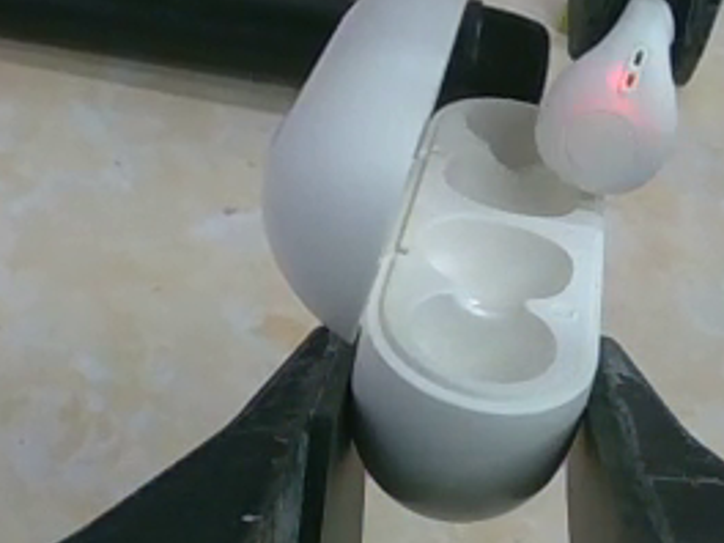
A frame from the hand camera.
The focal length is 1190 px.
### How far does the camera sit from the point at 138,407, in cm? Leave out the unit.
39.3

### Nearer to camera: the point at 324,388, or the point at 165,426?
point at 324,388

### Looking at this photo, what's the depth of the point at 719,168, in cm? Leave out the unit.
49.6

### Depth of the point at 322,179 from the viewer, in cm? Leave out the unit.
12.6

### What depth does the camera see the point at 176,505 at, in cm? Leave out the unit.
9.3

